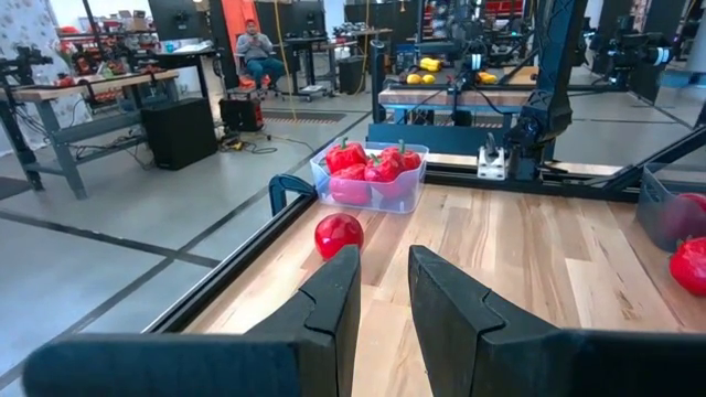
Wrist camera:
[INFO] the red tomato located at (339, 229) side-to-side offset relative to the gripper: Left: 3.3 centimetres.
[INFO] the red tomato located at (339, 229) forward offset from the jaw tips along the tool axis: 33.7 centimetres.
